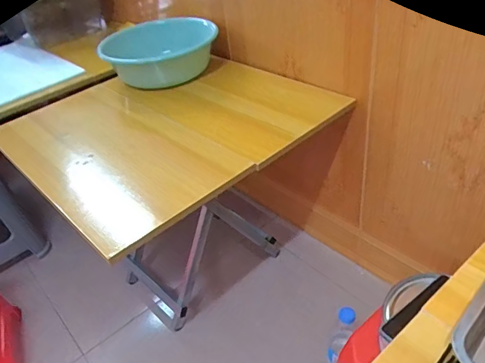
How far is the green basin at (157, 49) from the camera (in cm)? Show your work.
Endpoints: (96, 53), (219, 32)
Real span ≈ 36.5 cm
Span in the image = sqrt((219 - 96)^2 + (53 - 32)^2) = 125 px
Focal length ≈ 420 px
Distance from the camera = focal length * real span / span in the image = 420 * 36.5 / 125 = 122.6 cm
